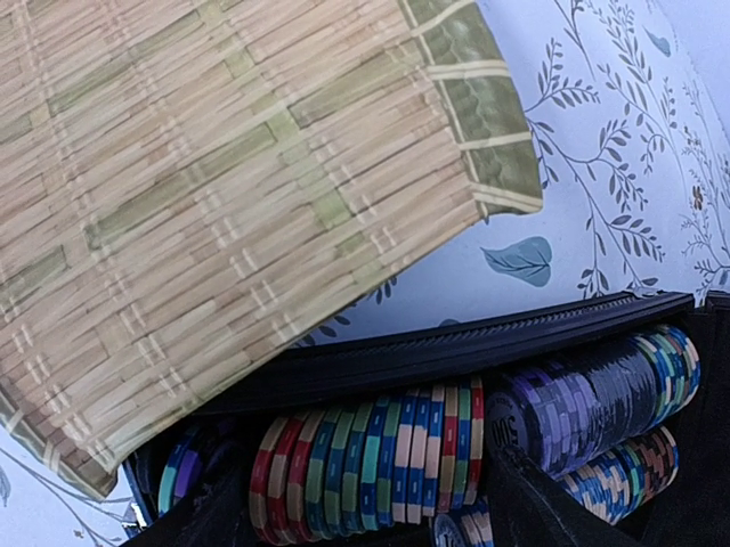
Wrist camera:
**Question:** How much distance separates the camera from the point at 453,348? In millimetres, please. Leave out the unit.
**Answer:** 99

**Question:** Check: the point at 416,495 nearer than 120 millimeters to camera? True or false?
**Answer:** true

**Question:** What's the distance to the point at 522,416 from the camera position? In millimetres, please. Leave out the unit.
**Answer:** 97

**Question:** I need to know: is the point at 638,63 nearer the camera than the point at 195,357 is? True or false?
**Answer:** false

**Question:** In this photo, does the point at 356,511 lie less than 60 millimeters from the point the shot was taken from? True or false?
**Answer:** false

